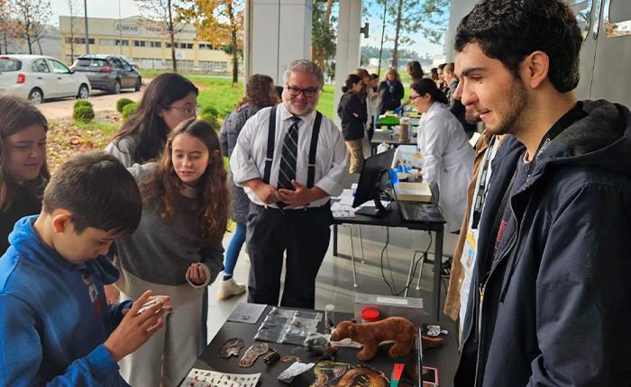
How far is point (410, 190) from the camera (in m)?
3.738
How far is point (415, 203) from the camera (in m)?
3.316
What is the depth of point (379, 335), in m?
1.499
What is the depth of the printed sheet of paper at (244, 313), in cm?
180.9
